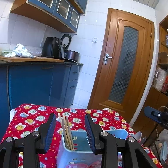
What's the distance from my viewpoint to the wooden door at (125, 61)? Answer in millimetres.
Around 1325 millimetres.
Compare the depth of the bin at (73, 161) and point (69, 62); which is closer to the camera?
I'd say the bin at (73, 161).
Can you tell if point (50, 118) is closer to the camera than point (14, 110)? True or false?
True
